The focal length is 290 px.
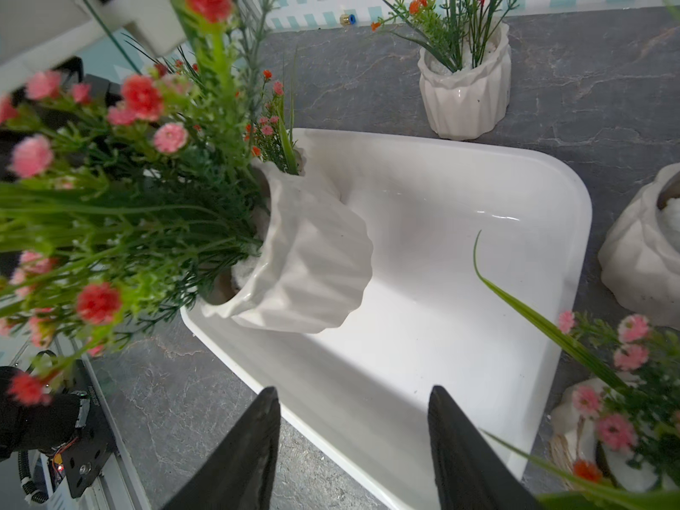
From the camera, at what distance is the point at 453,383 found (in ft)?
0.781

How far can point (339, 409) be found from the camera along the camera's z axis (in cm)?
25.6

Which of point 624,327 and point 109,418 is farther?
point 109,418

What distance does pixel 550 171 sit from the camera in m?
0.202

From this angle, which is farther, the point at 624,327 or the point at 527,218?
the point at 527,218

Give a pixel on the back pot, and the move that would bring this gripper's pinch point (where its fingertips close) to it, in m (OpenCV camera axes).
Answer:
(464, 88), offset (0.115, -0.199, 0.169)

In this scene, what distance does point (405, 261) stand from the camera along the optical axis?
0.977 feet

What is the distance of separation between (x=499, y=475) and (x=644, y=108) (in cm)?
35.4

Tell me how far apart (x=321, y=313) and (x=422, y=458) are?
0.153m

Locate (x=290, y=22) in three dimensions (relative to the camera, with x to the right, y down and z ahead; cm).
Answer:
(-11.3, -50.2, 65.4)

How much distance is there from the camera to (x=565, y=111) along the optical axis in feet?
0.912

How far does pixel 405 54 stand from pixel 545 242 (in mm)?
339

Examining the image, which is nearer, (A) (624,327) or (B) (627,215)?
(A) (624,327)

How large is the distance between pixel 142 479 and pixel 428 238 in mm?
424

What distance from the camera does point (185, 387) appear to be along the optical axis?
1.240 feet

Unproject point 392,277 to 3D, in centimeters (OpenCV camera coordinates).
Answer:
(5.7, 2.1, 29.8)

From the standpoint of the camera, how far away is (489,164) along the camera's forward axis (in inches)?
9.11

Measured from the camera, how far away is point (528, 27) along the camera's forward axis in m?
0.336
